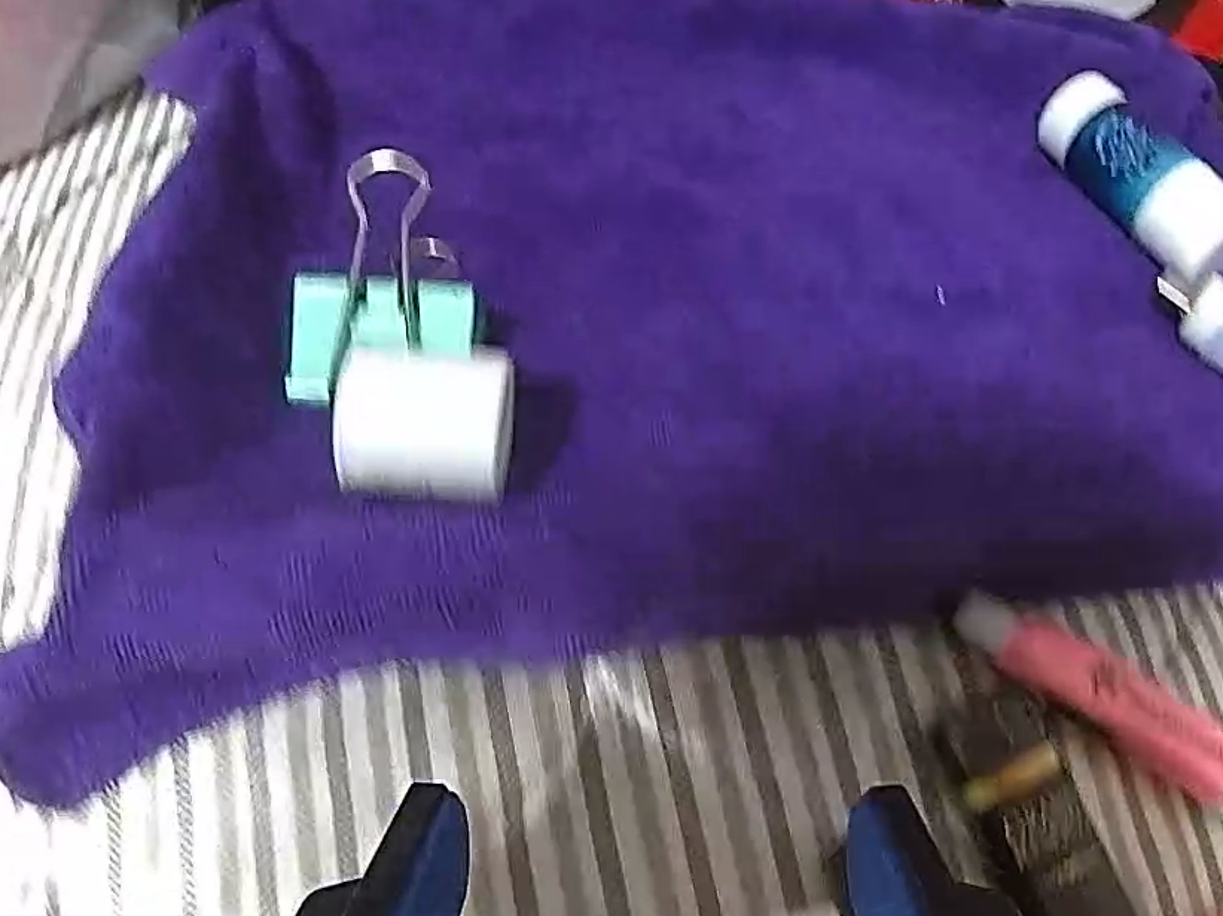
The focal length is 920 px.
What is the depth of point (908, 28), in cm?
26.2
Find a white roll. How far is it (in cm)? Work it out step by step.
Position in the image: (420, 423)
Edge pixels: (332, 424), (512, 424)
Size in the image = 512 − 332 = 180 px
True size ≈ 3.4 cm
Depth = focal length × true size / size in the image = 920 × 3.4 / 180 = 17.4 cm
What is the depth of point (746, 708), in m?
0.176
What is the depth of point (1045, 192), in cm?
26.3
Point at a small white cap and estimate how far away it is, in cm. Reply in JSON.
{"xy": [1089, 94], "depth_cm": 24.5}
